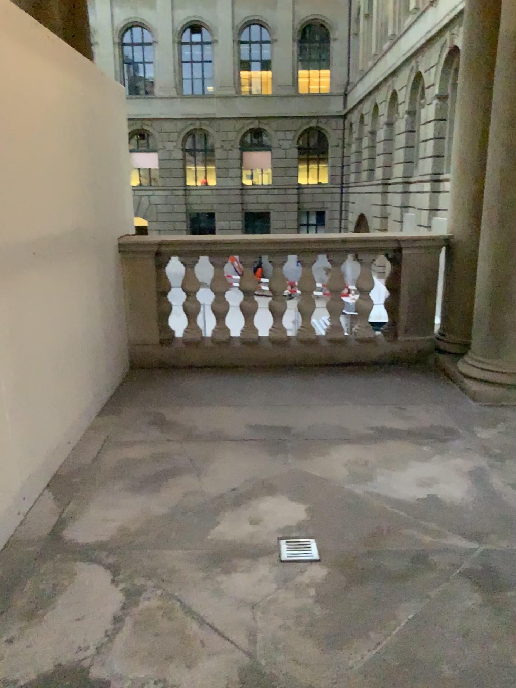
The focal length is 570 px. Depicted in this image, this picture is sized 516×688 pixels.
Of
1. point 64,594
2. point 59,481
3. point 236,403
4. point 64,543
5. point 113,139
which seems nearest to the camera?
point 64,594

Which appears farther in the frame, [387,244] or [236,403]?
[387,244]

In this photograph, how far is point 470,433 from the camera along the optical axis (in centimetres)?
317

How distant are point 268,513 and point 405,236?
2.56m

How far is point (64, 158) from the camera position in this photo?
303 cm

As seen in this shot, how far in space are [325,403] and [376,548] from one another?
1507 mm

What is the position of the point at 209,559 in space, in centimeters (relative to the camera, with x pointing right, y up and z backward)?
(-17, -82, -209)

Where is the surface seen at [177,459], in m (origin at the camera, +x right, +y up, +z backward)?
(-0.40, -0.62, -2.87)

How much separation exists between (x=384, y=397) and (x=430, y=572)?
176 cm

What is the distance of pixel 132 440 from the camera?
3.08 meters

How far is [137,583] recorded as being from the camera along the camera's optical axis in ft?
6.44

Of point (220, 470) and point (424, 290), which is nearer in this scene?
point (220, 470)

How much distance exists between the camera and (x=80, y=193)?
3320 mm

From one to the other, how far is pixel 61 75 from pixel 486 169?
273 centimetres

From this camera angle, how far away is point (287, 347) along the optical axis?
14.5 ft

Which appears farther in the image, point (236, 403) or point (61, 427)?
point (236, 403)

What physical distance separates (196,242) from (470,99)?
2.16 metres

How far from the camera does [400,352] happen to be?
14.4ft

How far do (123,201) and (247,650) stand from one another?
330 centimetres

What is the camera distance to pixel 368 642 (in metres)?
1.71

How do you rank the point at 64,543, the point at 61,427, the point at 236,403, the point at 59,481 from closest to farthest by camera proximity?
the point at 64,543 → the point at 59,481 → the point at 61,427 → the point at 236,403

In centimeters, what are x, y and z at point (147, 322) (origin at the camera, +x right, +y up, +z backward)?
(-84, 11, -440)

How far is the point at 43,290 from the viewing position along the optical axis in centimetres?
270
